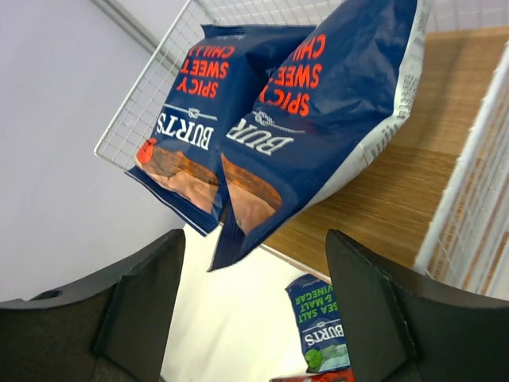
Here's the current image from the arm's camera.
sideways offset the bag at (225,72) vs gripper -> 2.3 cm left
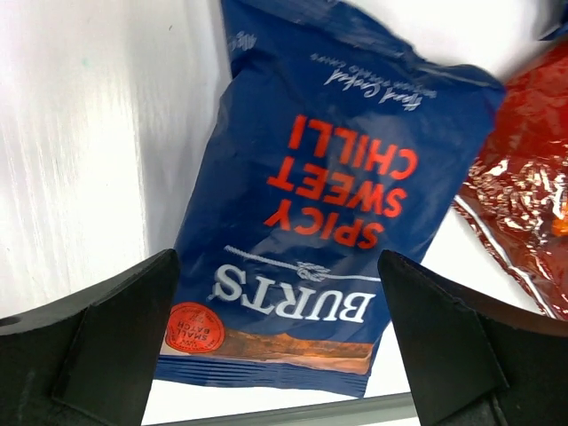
sideways offset the larger blue bag at (346,141) vs gripper -> 2.5 cm right
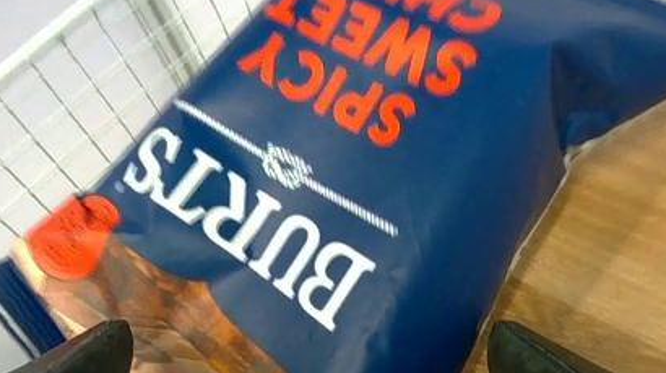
sideways offset the bag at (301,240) vs gripper -> 0.1 cm left
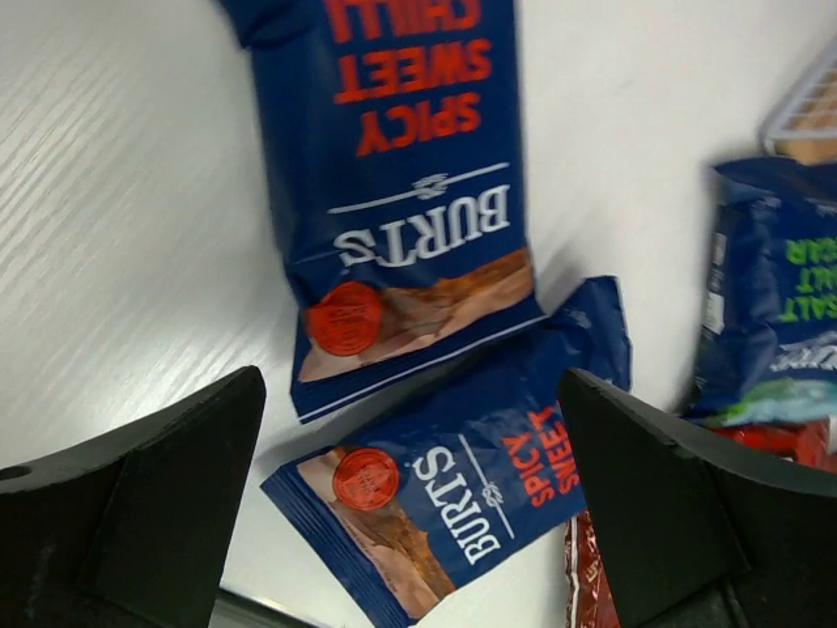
sideways offset the larger blue bag at (768,346) vs gripper -> 20.6 cm right
